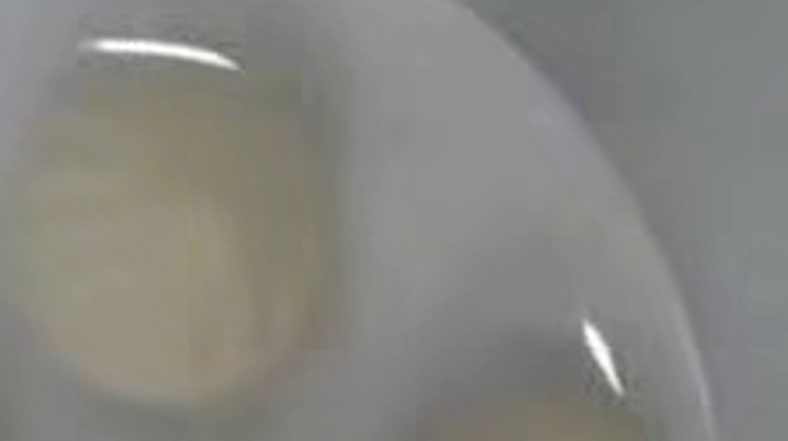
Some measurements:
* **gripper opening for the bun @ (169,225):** 8.1 centimetres
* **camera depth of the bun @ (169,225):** 29.3 centimetres
